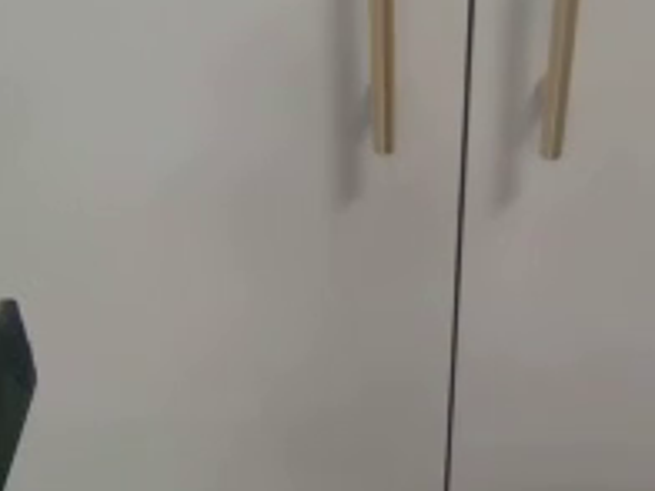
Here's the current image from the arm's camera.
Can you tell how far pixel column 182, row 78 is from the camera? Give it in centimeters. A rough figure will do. About 54 cm
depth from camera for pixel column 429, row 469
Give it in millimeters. About 690 mm
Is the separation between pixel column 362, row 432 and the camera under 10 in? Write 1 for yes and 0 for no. 0
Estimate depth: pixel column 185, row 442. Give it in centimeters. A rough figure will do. About 69 cm
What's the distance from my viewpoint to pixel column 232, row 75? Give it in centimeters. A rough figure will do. About 54 cm
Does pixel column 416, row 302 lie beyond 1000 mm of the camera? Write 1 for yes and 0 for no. 0
